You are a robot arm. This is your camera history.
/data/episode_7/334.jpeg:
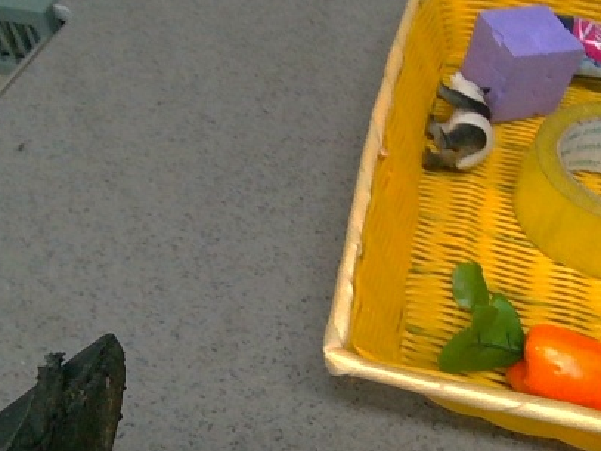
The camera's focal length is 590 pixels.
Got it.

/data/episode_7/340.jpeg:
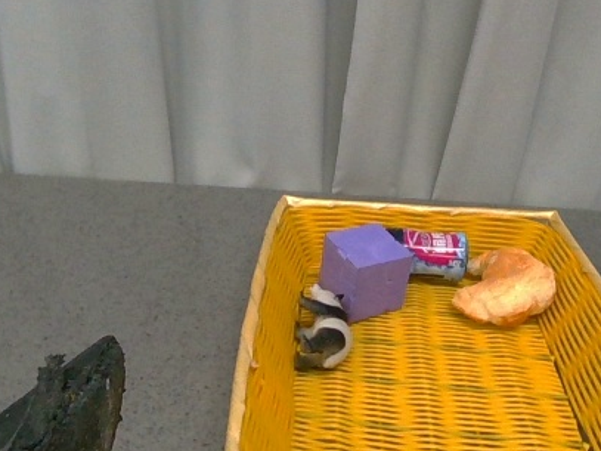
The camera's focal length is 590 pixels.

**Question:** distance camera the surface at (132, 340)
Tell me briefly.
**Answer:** Roughly 0.498 m from the viewpoint.

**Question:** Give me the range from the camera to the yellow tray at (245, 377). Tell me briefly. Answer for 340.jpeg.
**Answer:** Maybe 0.372 m.

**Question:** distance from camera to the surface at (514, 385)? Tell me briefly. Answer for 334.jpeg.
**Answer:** 0.302 m or so.

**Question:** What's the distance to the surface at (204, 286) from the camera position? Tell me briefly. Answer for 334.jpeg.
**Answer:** 0.361 m.

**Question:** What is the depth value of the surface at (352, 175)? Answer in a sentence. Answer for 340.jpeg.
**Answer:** Its depth is about 0.721 m.

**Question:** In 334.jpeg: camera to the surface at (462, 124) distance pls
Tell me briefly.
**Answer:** Roughly 0.396 m from the viewpoint.

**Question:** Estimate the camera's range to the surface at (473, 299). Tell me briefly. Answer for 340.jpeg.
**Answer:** Close to 0.508 m.

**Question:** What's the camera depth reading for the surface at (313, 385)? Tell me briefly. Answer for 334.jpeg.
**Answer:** Approximately 0.319 m.

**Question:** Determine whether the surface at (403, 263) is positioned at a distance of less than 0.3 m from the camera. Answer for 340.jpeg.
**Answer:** No

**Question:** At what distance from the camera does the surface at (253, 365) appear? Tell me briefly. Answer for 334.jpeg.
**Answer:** Close to 0.326 m.

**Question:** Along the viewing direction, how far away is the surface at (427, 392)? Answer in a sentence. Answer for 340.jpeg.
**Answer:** The surface at (427, 392) sits about 0.454 m away.

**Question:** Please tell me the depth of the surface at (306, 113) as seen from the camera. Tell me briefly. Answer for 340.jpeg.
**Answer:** Somewhere near 0.684 m.

